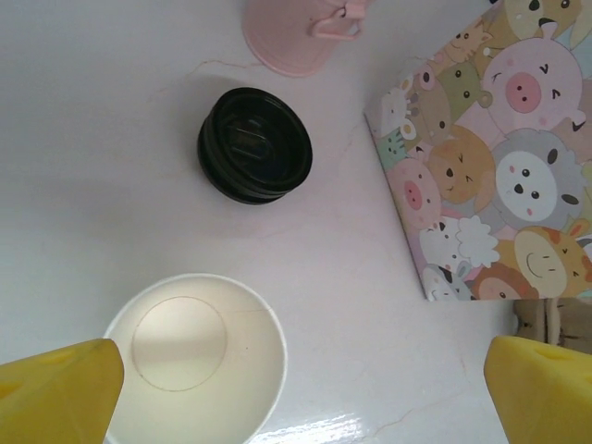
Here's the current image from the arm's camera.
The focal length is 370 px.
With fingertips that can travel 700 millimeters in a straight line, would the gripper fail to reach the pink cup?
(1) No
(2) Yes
1

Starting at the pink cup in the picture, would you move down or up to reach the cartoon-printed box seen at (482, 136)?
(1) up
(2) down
2

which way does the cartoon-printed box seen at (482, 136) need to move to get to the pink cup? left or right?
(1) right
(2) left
2

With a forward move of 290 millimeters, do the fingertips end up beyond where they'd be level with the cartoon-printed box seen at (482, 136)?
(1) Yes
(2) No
1

